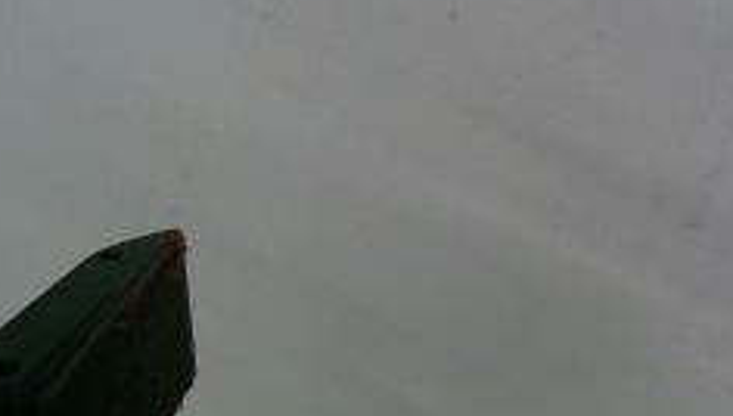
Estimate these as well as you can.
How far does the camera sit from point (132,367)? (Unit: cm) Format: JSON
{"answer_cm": 8.0}
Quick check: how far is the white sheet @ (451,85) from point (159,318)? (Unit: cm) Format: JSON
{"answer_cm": 14.0}
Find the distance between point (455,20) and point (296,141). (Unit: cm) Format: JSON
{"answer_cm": 6.3}
